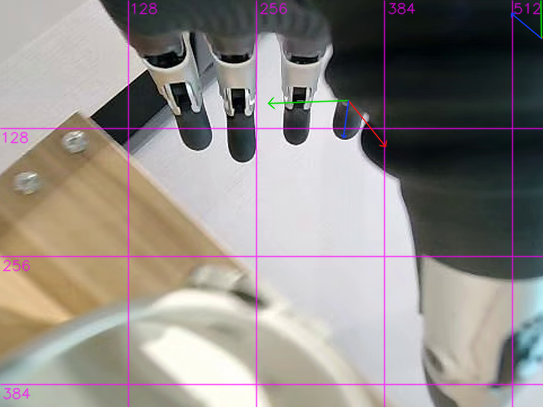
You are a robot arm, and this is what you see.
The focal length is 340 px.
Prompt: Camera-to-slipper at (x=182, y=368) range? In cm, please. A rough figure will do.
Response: 9 centimeters.

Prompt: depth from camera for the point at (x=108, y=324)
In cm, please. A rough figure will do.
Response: 8 centimeters.

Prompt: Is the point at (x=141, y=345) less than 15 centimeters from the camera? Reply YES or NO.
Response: YES.

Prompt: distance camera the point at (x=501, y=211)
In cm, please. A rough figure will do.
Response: 5 centimeters.

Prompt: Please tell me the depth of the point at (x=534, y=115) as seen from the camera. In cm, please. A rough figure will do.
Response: 4 centimeters.

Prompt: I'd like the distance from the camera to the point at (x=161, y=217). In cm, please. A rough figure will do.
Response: 10 centimeters.

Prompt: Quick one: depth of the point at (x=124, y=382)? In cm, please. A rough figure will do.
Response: 8 centimeters.

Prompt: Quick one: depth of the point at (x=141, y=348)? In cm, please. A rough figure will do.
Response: 9 centimeters.

